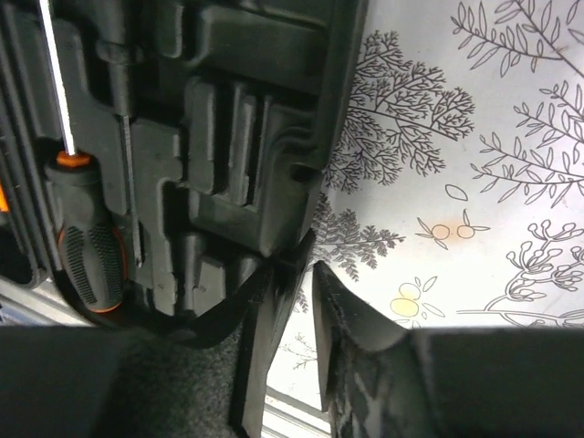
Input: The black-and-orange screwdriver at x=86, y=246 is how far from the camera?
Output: 0.174 m.
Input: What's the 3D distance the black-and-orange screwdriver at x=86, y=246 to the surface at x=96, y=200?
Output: 0.027 m.
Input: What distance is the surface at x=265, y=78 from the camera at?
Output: 0.115 m.
